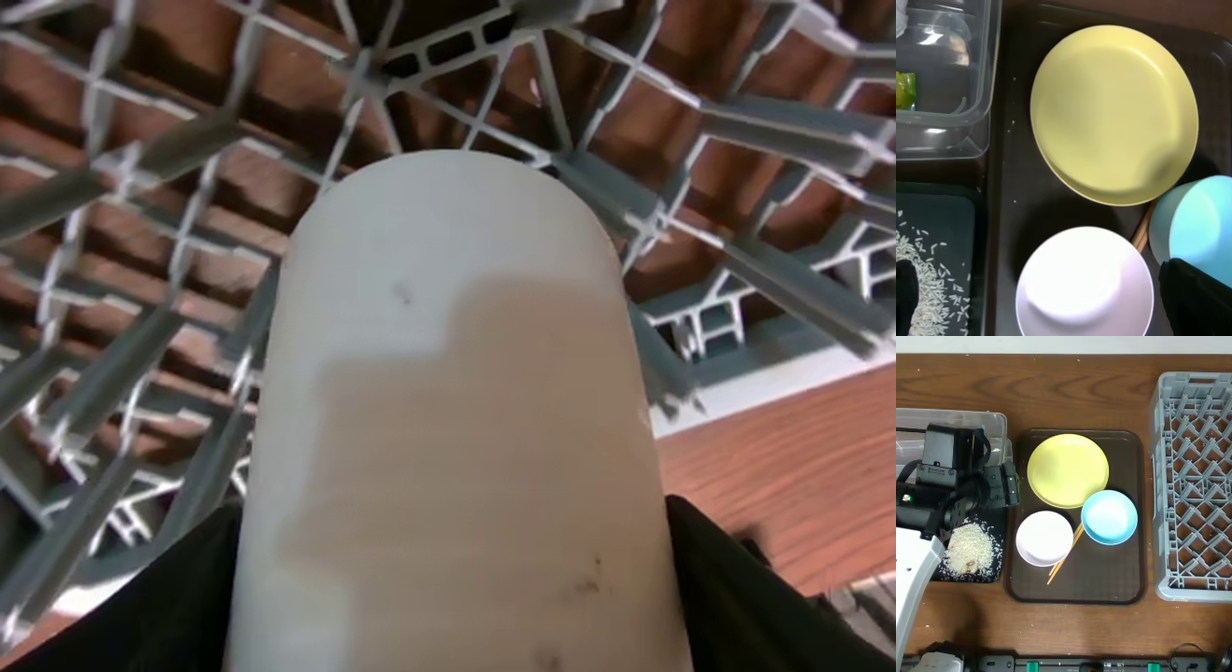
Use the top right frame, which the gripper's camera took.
Operator: What depth would a depth sensor at the camera report for the white bowl at (1084, 284)?
Options: 12.0 inches | 25.2 inches
Robot: 12.0 inches
Operator: Estimate the true distance between the white bowl at (1084, 284) and the serving tray at (1016, 187).
Options: 3.1 inches | 4.7 inches
Robot: 4.7 inches
Operator: Measure how far the spot at pixel (1061, 241) and the spot at pixel (1101, 209) are from each other.
Options: 2.4 inches | 0.6 inches | 1.2 inches
Robot: 2.4 inches
Operator: quick q: the serving tray at (1016, 187) under 30 inches from the cam?
Options: No | Yes
Robot: Yes
Operator: How far back from the lens is the spot at pixel (1061, 241)?
Options: 11.1 inches | 16.8 inches | 25.2 inches
Robot: 11.1 inches
Operator: Along the viewing direction, how far away is the spot at pixel (1164, 260)?
Options: 12.0 inches | 6.5 inches | 22.0 inches | 3.5 inches
Robot: 12.0 inches
Operator: depth from camera for the spot at pixel (1040, 231)
Options: 24.0 inches | 11.8 inches | 5.8 inches | 48.9 inches
Robot: 11.8 inches
Operator: In this image, is the spot at pixel (1101, 209) over 7.9 inches away from the camera?
Options: No | Yes
Robot: Yes
